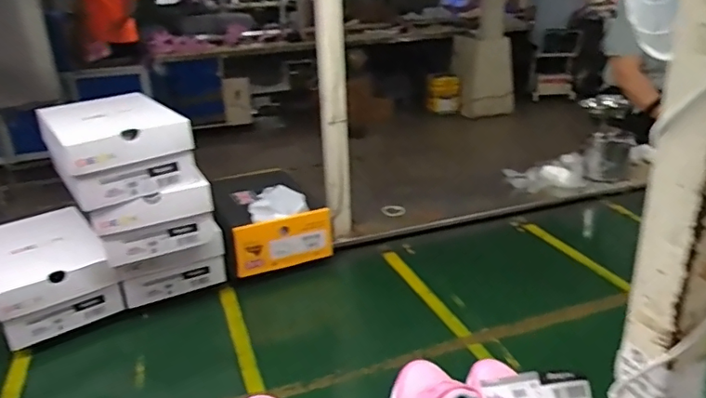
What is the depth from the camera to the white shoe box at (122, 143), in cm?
97.5
